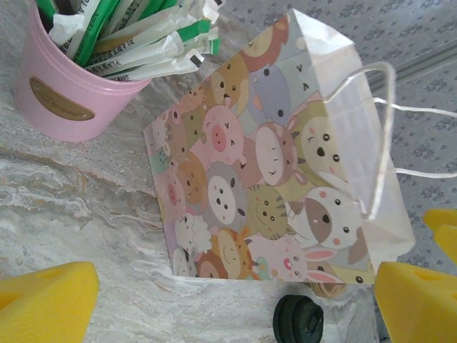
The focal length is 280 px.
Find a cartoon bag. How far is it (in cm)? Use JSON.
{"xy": [273, 171], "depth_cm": 24.3}
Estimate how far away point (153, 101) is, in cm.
42.3
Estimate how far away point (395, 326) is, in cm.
8.2
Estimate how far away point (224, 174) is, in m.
0.28
